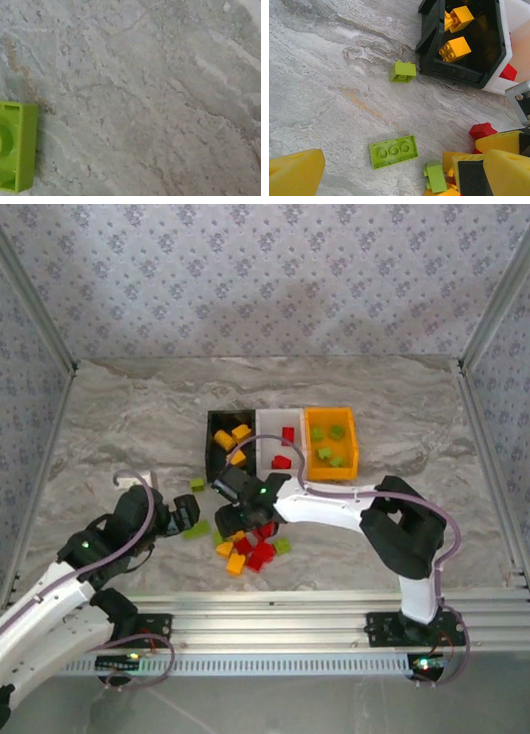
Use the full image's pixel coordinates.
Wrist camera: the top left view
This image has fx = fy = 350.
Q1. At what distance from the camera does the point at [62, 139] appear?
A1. 13.6 cm

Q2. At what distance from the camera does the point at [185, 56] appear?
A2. 12.1 cm

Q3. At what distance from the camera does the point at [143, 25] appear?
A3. 12.7 cm

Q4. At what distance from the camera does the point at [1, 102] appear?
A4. 12.8 cm

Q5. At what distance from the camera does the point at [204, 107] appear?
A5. 11.8 cm

